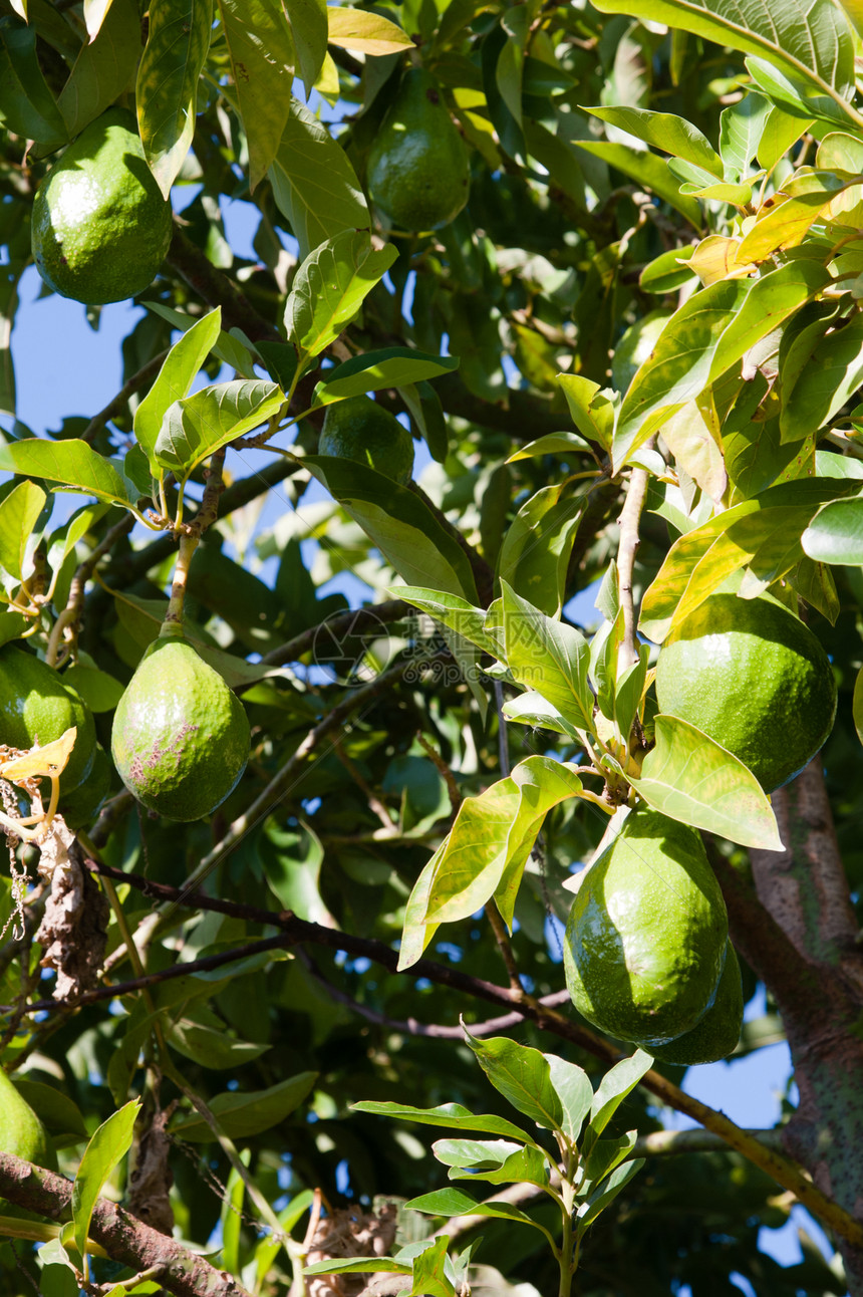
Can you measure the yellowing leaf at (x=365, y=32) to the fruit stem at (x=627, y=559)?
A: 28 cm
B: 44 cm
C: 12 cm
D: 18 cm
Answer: B
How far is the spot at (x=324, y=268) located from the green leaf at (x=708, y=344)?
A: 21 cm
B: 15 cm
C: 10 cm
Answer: A
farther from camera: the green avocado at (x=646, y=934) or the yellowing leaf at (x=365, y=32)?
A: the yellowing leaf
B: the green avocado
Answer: A
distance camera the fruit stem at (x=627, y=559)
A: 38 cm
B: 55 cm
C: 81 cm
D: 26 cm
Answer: C
